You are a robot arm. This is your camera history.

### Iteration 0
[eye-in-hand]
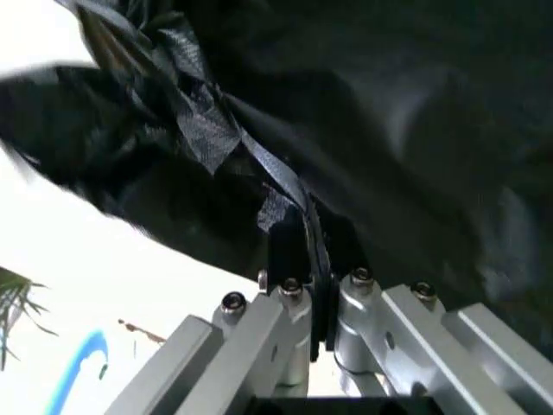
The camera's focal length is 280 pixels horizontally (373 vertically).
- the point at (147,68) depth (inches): 6.8
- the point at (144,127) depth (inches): 7.3

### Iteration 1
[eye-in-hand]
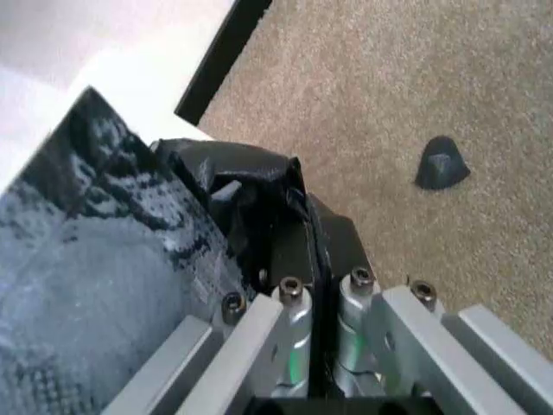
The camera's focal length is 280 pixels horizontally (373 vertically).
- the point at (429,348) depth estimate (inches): 2.6
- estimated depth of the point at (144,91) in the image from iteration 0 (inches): 7.1
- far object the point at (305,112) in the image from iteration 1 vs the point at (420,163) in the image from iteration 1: point at (305,112) in the image from iteration 1
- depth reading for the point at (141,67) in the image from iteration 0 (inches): 6.9
